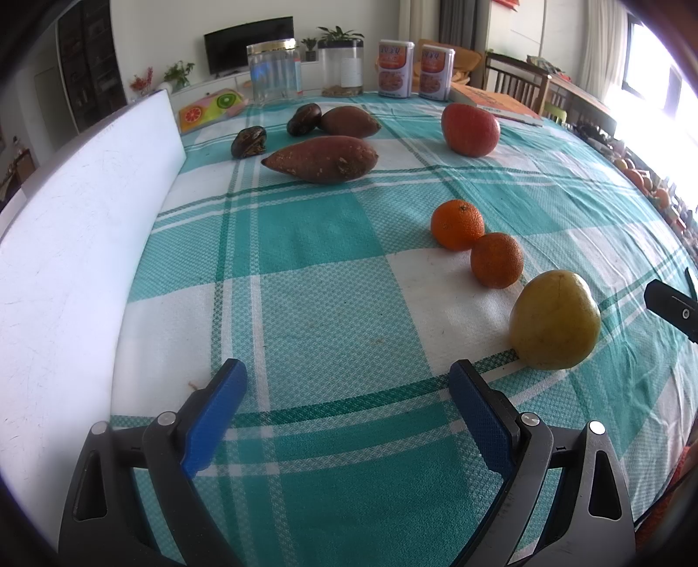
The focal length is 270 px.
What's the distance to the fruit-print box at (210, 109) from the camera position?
Approximately 0.331 m

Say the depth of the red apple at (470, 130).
Approximately 0.221 m

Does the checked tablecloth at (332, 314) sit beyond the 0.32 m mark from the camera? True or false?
False

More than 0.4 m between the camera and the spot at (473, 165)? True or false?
False

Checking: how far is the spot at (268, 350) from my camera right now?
Approximately 0.122 m

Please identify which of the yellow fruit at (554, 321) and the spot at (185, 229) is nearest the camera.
The yellow fruit at (554, 321)

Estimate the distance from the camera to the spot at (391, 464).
Approximately 0.090 m

